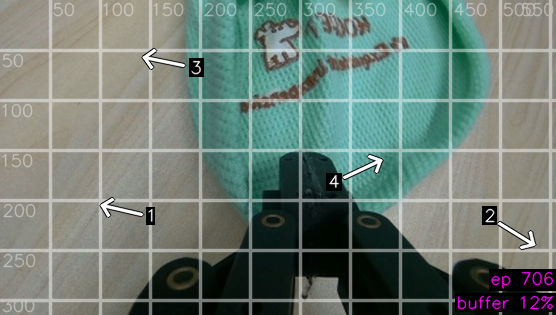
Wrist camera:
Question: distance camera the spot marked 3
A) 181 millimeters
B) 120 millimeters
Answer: B

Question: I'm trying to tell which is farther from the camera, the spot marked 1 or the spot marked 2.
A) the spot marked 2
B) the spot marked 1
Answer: A

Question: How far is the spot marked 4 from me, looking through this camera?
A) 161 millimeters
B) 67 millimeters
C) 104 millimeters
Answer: C

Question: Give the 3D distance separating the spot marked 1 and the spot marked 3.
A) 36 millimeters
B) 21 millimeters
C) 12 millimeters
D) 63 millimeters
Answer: D

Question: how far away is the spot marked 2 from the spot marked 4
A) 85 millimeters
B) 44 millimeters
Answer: A

